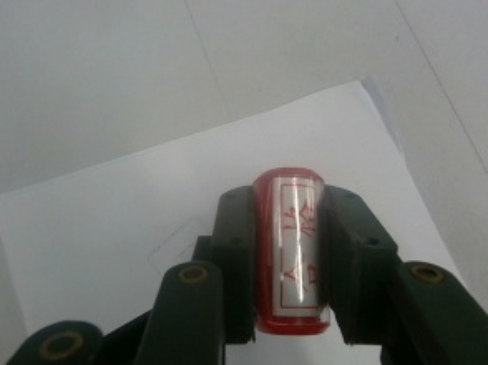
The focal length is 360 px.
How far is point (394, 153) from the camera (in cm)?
14.4
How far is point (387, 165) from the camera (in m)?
0.143
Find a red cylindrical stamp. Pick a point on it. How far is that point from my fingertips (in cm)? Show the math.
Where the fingertips would meet: at (283, 224), depth ≈ 11.2 cm
Red cylindrical stamp: at (287, 188), depth ≈ 9.8 cm
Ahead = object depth − fingertip depth = 9.8 − 11.2 = -1.4 cm
Right of the fingertips ≈ 0.0 cm
Down from the fingertips ≈ -1.1 cm
Distance = √(ahead² + right² + down²) = √((-1.4)² + 0.0² + (-1.1)²) = 1.8 cm
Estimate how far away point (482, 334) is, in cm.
5.5
